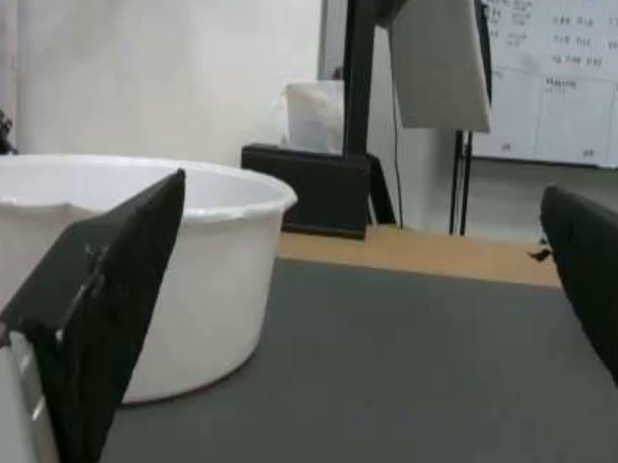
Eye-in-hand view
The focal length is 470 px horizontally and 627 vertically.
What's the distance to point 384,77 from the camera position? Its depth is about 2856 millimeters.
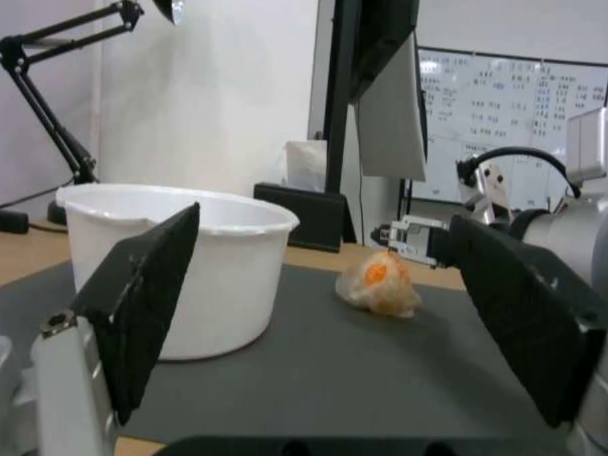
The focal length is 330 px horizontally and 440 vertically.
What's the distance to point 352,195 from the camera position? Its depth is about 2939 millimeters.
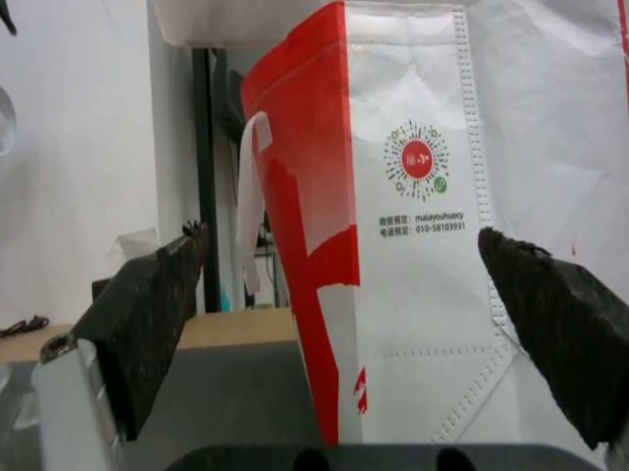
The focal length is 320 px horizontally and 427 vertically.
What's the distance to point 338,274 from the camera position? Its depth is about 233 millimeters.
